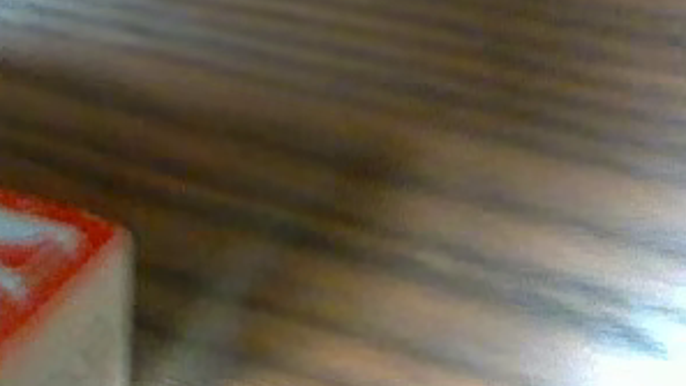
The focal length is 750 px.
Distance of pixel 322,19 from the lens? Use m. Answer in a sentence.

It's roughly 0.074 m from the lens.

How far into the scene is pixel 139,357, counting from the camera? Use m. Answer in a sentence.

It's about 0.099 m away.

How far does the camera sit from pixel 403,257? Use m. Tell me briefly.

0.083 m or so.

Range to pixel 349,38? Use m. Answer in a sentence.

Its depth is about 0.074 m.

